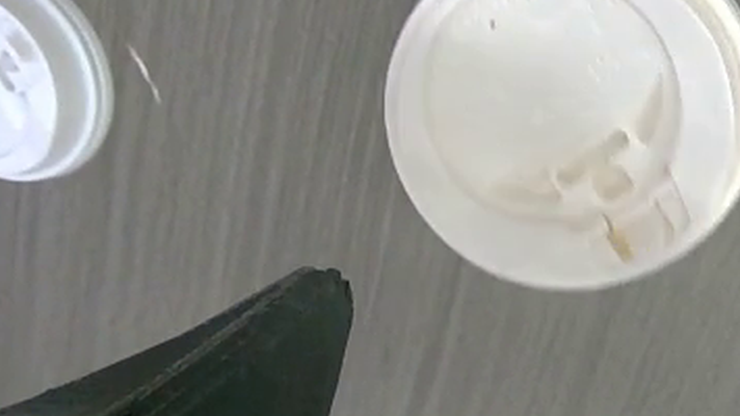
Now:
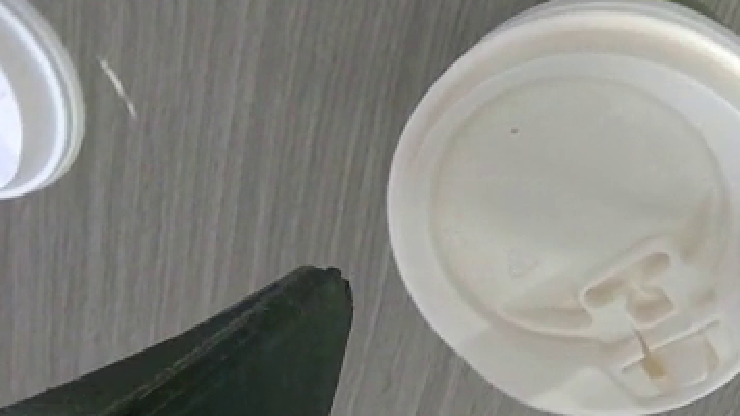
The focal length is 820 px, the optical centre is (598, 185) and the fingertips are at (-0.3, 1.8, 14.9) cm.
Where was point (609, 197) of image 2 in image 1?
[575, 84]
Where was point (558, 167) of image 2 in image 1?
[531, 57]
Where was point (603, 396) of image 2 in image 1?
[576, 268]
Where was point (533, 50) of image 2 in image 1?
out of view
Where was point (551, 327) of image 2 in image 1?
[529, 207]
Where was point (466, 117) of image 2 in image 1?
[451, 14]
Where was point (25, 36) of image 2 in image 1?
[64, 25]
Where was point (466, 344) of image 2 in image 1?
[458, 225]
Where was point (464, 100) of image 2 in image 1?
out of view
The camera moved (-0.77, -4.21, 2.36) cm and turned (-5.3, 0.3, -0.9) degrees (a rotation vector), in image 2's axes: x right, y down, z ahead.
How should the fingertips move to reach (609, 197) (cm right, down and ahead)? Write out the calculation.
In image 1: (575, 84)
Lens distortion: small
Without the rotation = (575, 84) rotated by (5.3, -0.3, 0.9) degrees = (573, 5)
Disparity in y = 5 - 197 = -192 px
Pixels from centre = 5 - 185 = -180 px
Depth = (focal length * move down - pixels from centre * move ahead) / disparity = (820 * (-4.21) - (-180) * 2.36) / (-192) = (-3452.2 - (-424.8)) / (-192) = -3027.4 / (-192) = 15.8 cm
Right of the camera = (x - centre x) * depth / focal length = (609 - 598) * 15.8 / 820 = 0.2 cm
Down from the camera = (y - centre y) * depth / focal length = (197 - 185) * 15.8 / 820 = 0.2 cm
Offset = (right, down, depth) - fingertips = (0.2, 0.2, 15.8) - (-0.3, 1.8, 14.9) = (0.5, -1.6, 0.9) cm
Between the fingers? no
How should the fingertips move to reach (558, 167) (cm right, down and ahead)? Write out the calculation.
In image 1: (531, 57)
Lens distortion: small
Without the rotation = (531, 57) rotated by (5.3, -0.3, 0.9) degrees = (528, -23)
Disparity in y = -23 - 167 = -190 px
Pixels from centre = -23 - 185 = -208 px
Depth = (focal length * move down - pixels from centre * move ahead) / disparity = (820 * (-4.21) - (-208) * 2.36) / (-190) = (-3452.2 - (-490.88)) / (-190) = -2961.32 / (-190) = 15.6 cm
Right of the camera = (x - centre x) * depth / focal length = (558 - 598) * 15.6 / 820 = -0.8 cm
Down from the camera = (y - centre y) * depth / focal length = (167 - 185) * 15.6 / 820 = -0.3 cm
Offset = (right, down, depth) - fingertips = (-0.8, -0.3, 15.6) - (-0.3, 1.8, 14.9) = (-0.5, -2.1, 0.7) cm
Between the fingers? no
